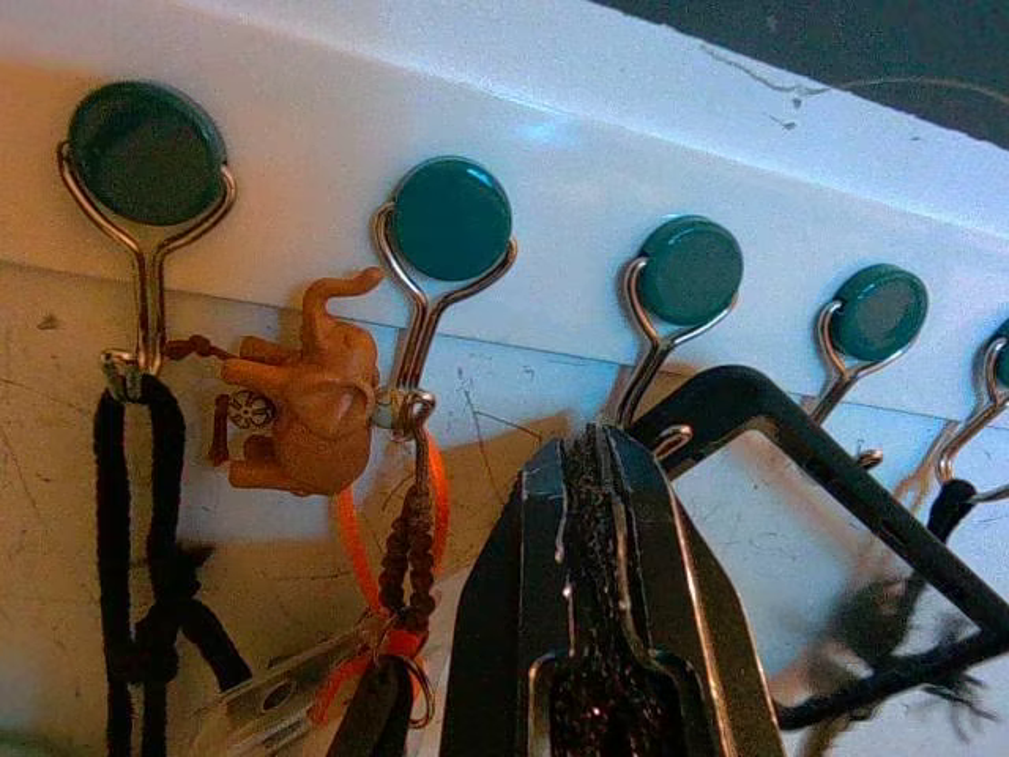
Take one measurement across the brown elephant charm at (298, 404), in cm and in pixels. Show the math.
Actual size ≈ 3.1 cm
Edge pixels: (295, 492), (303, 298)
Apparent size = √((303 − 295)² + (492 − 298)²) = 194 px
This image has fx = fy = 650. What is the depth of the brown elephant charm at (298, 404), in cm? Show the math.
Depth = focal length × actual size / apparent size = 650 × 3.1 / 194 = 10.4 cm
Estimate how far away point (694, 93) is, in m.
0.11
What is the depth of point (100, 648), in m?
0.12
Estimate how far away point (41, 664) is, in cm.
12.5
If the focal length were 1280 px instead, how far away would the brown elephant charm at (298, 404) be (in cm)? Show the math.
Depth = focal length × actual size / apparent size = 1280 × 3.1 / 194 = 20.5 cm
